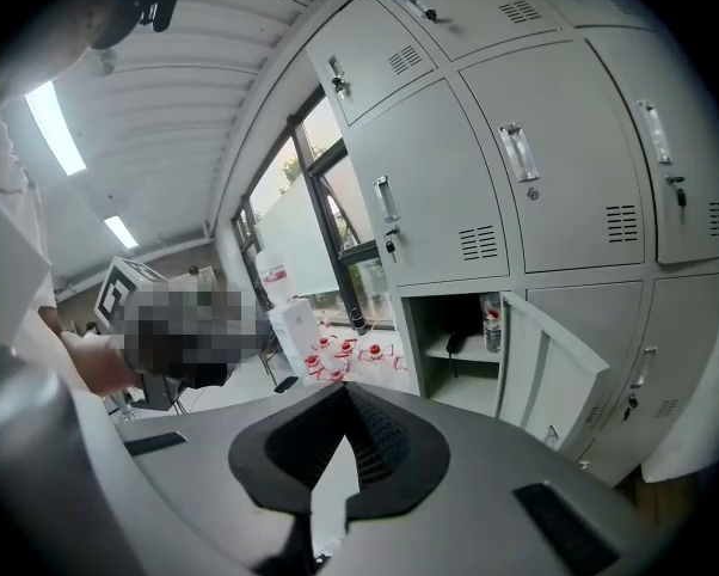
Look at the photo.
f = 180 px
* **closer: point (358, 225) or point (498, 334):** point (498, 334)
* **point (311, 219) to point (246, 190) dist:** 64.6 inches
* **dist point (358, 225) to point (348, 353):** 41.0 inches
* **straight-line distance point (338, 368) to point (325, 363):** 6.5 inches
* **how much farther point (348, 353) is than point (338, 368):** 7.4 inches
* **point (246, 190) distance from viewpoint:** 92.2 inches
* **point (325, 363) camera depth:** 44.7 inches
